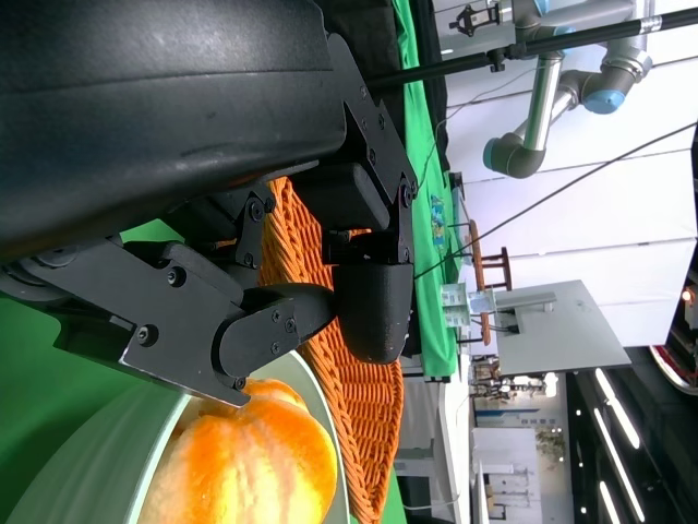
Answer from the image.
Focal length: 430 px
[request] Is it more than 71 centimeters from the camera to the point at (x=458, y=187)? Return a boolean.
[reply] True
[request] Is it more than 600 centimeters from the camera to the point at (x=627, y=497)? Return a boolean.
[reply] False
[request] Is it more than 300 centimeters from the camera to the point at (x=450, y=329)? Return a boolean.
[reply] False
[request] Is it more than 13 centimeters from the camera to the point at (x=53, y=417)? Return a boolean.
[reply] True
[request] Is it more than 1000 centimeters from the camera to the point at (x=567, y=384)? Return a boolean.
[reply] False
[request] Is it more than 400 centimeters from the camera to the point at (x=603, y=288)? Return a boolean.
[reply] False
